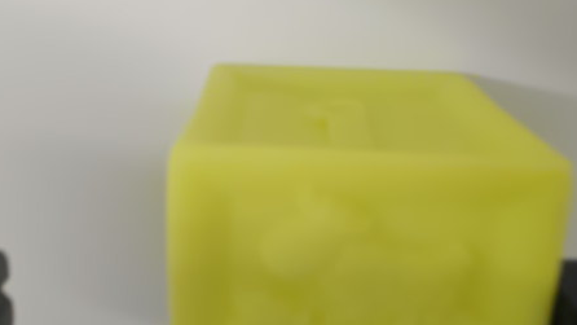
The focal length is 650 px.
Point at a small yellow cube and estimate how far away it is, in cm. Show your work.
Pixel: (368, 220)
Endpoints: (168, 237), (562, 237)
Size in pixels = 562 − 168 = 394 px
Real size ≈ 5.6 cm
Depth = focal length × real size / size in pixels = 650 × 5.6 / 394 = 9.2 cm
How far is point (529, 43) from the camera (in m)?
0.133
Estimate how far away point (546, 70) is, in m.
0.135
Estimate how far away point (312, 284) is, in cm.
9.4
